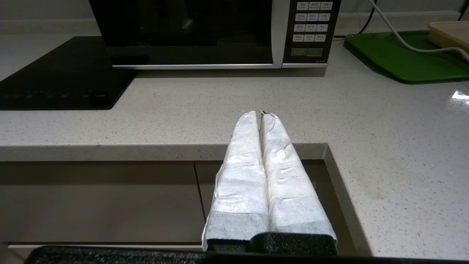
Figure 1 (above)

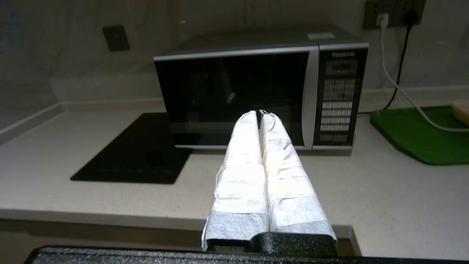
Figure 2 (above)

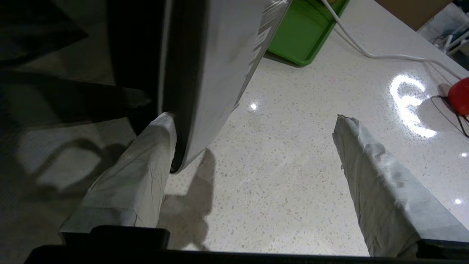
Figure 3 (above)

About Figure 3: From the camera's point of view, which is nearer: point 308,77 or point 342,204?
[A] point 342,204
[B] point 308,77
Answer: A
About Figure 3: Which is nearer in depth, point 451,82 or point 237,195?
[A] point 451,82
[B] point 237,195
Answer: B
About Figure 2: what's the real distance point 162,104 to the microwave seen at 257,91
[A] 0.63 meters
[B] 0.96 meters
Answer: A
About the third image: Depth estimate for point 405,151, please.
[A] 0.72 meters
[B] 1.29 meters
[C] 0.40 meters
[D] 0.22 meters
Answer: C
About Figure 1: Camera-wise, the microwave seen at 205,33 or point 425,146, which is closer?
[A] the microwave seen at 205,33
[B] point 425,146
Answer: B
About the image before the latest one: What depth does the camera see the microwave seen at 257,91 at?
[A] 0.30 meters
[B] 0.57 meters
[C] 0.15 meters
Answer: B
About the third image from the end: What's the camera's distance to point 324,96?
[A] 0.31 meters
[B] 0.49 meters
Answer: B
